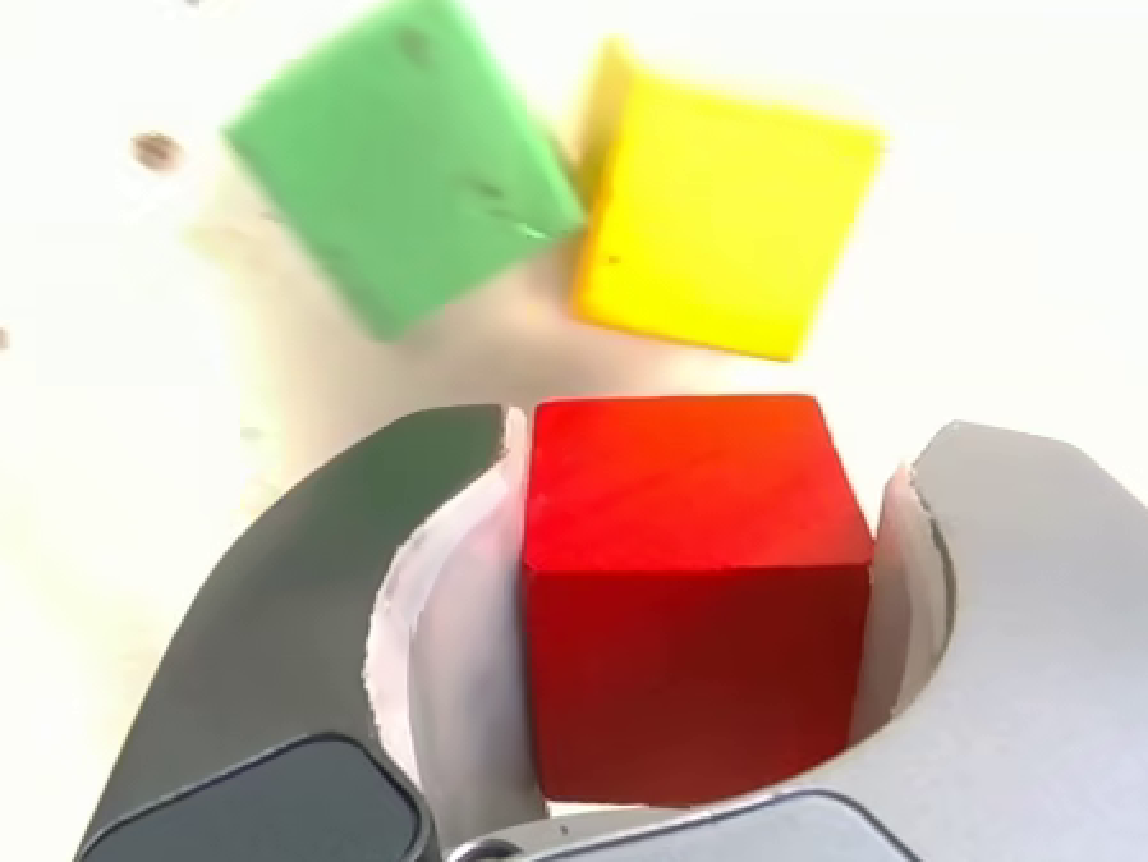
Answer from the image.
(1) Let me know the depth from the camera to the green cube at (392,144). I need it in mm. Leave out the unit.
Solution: 148
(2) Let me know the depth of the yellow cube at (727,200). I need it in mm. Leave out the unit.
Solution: 155
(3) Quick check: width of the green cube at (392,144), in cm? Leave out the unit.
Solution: 3.9
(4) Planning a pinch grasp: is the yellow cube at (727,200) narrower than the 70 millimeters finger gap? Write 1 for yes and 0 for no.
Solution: 1
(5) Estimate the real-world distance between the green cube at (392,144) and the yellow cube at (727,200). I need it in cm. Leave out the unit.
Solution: 5.2
